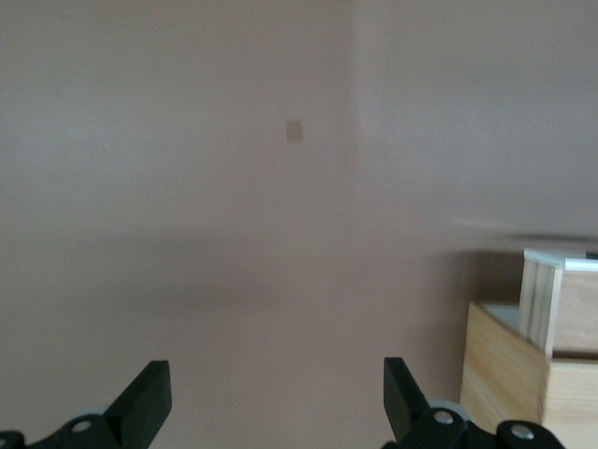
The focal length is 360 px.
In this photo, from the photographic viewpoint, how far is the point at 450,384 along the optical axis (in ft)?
1.998

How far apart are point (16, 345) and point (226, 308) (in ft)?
1.224

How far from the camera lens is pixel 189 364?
2.011ft

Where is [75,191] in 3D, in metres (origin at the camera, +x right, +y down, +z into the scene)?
(-0.367, -0.060, 0.581)

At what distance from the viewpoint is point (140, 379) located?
0.433 feet

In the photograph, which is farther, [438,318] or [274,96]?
[438,318]

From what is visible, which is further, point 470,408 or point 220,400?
point 220,400

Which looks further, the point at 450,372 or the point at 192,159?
the point at 450,372

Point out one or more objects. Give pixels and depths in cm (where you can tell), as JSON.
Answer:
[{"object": "cabinet", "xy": [505, 374], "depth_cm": 47.5}, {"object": "drawer", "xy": [562, 304]}]

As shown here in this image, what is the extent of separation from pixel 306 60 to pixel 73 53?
1.178 ft

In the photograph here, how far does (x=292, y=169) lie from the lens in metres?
0.567

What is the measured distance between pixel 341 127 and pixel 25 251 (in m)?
0.556

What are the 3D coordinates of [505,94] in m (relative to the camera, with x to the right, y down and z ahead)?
(0.308, -0.203, 0.545)

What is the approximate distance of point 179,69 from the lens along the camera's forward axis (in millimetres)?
553

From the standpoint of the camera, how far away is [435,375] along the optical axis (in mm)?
608

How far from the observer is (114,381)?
620 millimetres

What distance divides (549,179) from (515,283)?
174 mm

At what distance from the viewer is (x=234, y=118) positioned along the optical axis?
0.560 metres
